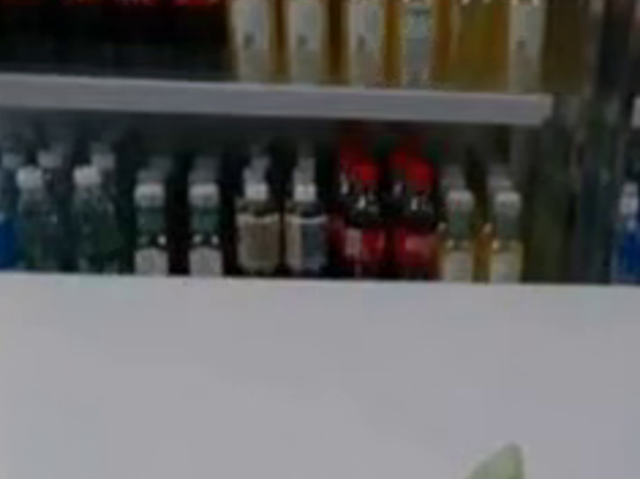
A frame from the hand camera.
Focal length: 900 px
What is the true 3D distance from the point at column 303, row 123 to the point at column 445, row 63? In m, please. Tell me briefly.
Around 0.31 metres.
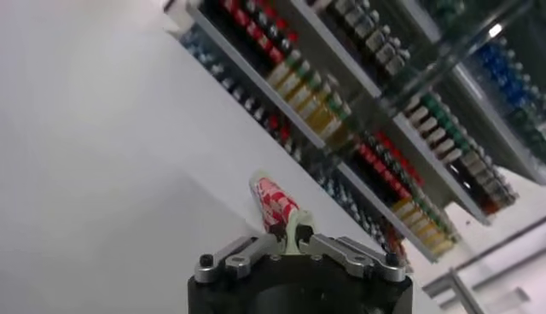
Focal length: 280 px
What is the true 3D distance from the point at column 388, row 91 to the point at column 315, row 51? In m, please. Tell me briefly.
Around 0.50 metres.
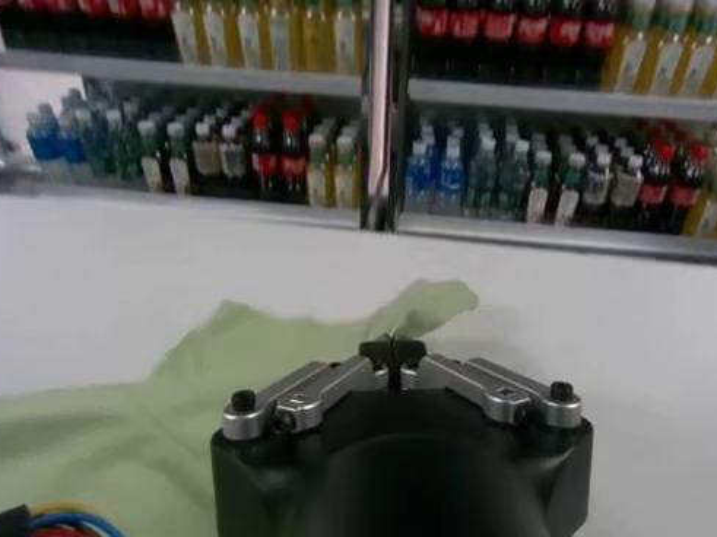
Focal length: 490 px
What is the true 3D distance from the point at column 167, row 402 to the point at column 501, row 337? In m, please. Tell me briefly.
Around 0.19 metres.
